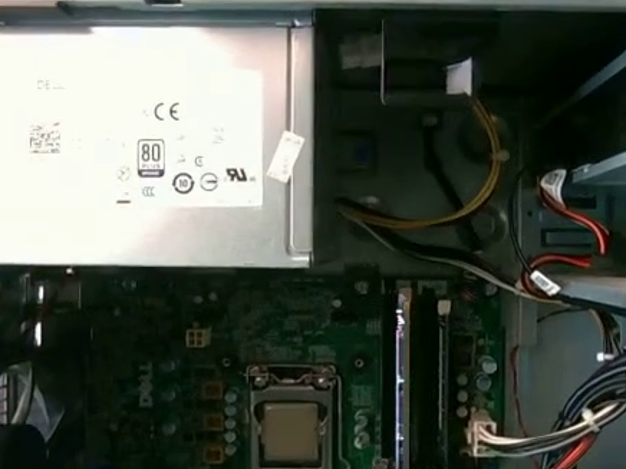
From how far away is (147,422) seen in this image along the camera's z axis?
32.9 cm

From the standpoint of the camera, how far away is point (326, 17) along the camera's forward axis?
18.4 cm

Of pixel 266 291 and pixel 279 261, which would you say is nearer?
pixel 279 261

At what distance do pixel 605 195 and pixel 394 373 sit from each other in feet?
0.519

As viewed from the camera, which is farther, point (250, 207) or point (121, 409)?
point (121, 409)

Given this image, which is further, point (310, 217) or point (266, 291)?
point (266, 291)

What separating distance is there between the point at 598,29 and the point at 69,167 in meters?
0.179

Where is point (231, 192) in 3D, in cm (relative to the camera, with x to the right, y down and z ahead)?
(-2.5, -1.3, 18.3)

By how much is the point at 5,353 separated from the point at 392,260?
0.638ft

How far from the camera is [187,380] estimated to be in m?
0.327

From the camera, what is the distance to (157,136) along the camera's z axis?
0.186 metres

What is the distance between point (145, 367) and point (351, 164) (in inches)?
6.50

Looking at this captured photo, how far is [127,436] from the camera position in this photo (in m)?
0.329

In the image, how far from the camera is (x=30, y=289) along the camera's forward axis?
0.983 feet

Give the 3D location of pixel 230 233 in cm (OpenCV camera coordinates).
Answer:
(-2.6, 0.0, 18.3)

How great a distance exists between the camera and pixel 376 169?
33.1cm

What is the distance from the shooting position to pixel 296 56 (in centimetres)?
18.2
